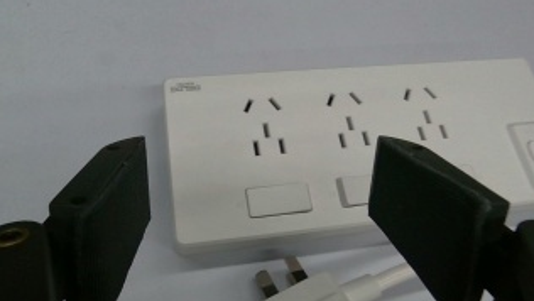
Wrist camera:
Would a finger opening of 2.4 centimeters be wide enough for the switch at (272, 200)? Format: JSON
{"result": true}
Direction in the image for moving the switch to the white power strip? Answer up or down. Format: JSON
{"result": "up"}
